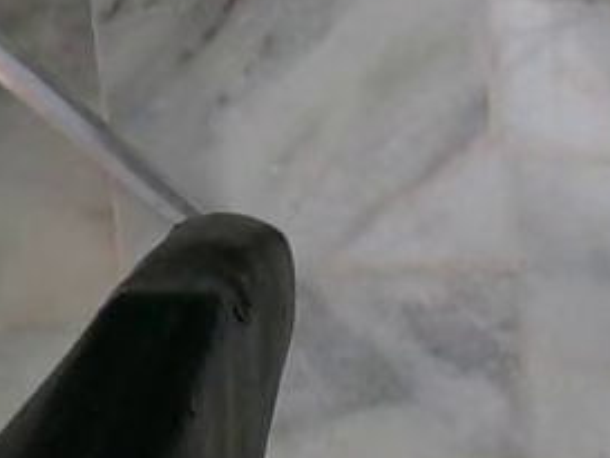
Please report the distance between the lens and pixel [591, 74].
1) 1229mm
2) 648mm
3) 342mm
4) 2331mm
2)
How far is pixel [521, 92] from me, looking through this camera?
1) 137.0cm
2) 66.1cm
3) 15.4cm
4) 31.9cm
2)
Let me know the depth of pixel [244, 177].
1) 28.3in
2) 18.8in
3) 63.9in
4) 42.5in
1)
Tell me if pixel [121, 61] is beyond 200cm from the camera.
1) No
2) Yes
1)
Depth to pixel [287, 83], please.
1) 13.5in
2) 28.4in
2)
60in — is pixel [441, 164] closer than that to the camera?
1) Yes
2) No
1)
